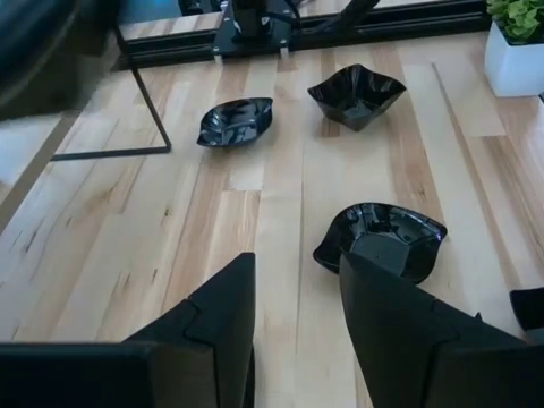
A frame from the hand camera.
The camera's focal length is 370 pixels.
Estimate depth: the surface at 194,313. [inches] 2.7
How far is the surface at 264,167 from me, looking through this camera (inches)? 16.7
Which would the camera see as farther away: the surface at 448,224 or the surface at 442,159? surface at 442,159
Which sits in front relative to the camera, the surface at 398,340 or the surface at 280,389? surface at 398,340
